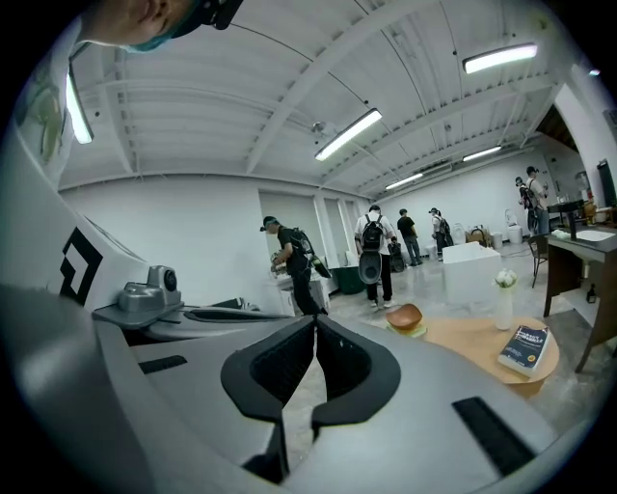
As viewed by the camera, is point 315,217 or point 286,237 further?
point 315,217

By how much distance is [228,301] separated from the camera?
184.1cm

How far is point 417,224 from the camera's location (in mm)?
4230

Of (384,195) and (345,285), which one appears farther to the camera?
(384,195)

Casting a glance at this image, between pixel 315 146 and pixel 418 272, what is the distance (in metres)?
3.684

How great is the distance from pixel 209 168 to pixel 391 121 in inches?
122.28

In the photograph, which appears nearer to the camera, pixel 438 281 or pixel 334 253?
pixel 438 281

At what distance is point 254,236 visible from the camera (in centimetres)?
240.8

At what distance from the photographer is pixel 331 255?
3597 mm

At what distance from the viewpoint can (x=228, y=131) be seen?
154.0 centimetres

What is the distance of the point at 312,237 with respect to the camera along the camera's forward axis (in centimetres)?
345.8

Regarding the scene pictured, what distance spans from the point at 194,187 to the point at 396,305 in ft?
12.168

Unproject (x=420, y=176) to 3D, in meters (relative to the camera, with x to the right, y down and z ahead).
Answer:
(3.058, -1.987, 3.404)

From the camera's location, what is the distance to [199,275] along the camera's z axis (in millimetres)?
1745

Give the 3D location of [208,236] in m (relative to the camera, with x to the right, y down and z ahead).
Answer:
(-1.608, -0.126, 1.928)

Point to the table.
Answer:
[483, 343]

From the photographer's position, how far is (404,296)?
219.0 centimetres

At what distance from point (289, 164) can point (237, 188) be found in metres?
1.130
